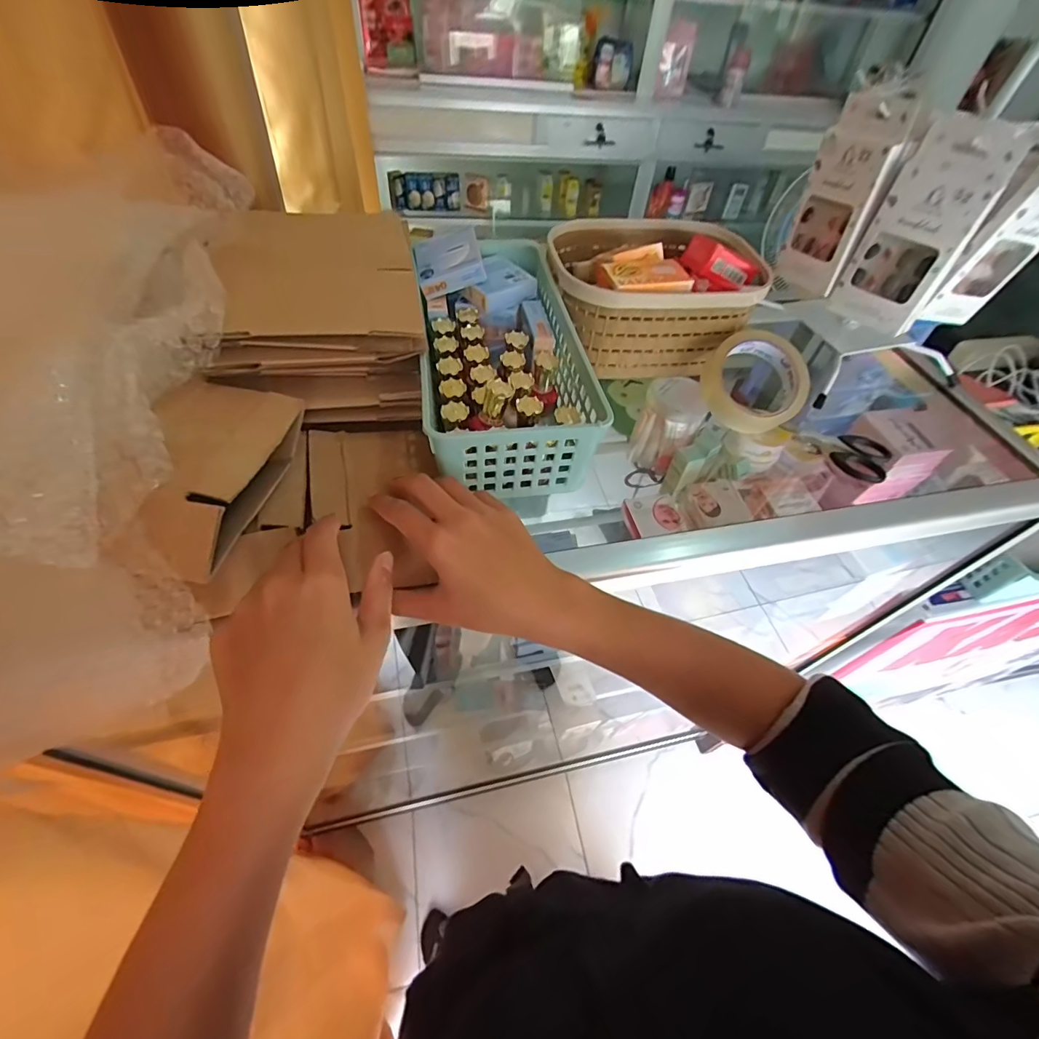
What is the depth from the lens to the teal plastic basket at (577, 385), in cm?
44.3
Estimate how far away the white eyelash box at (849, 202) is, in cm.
44.4
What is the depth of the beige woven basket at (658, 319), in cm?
51.7
